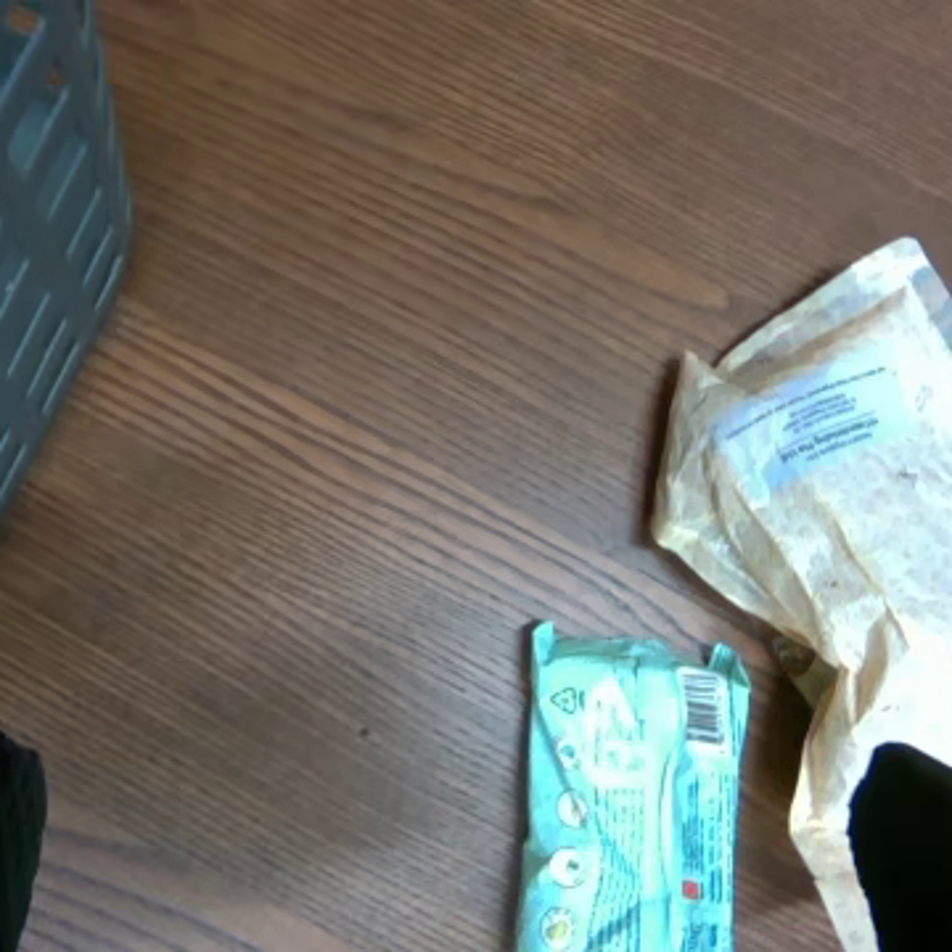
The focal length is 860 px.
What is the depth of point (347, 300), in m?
0.335
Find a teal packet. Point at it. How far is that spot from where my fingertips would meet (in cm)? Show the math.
Where the fingertips would meet: pixel (428, 782), depth ≈ 9.5 cm
Teal packet: pixel (635, 731), depth ≈ 29.5 cm
Forward = object depth − fingertip depth = 29.5 − 9.5 = 20.0 cm
Right of the fingertips ≈ 6.9 cm
Down from the fingertips ≈ 5.3 cm
Straight-line distance = √(forward² + right² + down²) = √(20.0² + 6.9² + 5.3²) = 21.8 cm
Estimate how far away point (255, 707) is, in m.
0.304
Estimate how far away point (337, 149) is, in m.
0.346
